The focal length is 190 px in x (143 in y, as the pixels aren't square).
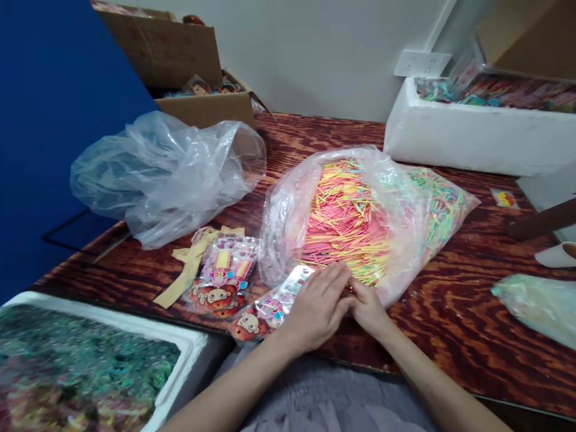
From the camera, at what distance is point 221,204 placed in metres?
0.52

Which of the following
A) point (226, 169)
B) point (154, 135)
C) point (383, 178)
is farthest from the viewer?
point (226, 169)

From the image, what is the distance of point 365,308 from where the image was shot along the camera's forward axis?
11.32 inches

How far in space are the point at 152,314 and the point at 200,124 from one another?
0.61 meters

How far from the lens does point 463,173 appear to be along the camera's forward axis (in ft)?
2.07

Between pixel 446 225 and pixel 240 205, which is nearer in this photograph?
pixel 446 225

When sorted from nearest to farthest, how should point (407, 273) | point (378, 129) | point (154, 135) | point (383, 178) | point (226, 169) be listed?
point (407, 273), point (154, 135), point (383, 178), point (226, 169), point (378, 129)

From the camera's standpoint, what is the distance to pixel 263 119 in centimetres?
95.1

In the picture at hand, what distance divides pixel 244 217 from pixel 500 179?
0.90 metres

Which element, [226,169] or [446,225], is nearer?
[446,225]

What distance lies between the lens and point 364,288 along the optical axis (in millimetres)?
303

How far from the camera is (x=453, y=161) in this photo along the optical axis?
1.985 feet

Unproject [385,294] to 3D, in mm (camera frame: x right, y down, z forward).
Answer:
(184, 197, 338)

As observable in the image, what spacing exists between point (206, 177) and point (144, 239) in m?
0.23

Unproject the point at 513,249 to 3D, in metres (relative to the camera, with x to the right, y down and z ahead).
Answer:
(0.583, 0.117, 0.430)

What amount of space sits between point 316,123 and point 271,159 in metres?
0.43

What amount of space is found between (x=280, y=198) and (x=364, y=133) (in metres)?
0.72

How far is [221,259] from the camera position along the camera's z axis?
402 millimetres

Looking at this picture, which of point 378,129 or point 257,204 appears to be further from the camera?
point 378,129

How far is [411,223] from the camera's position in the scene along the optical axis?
347 millimetres

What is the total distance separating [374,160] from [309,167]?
0.19 metres

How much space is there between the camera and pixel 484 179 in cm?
60.2

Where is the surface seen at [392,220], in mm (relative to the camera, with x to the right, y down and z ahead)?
(222, 13, 381)
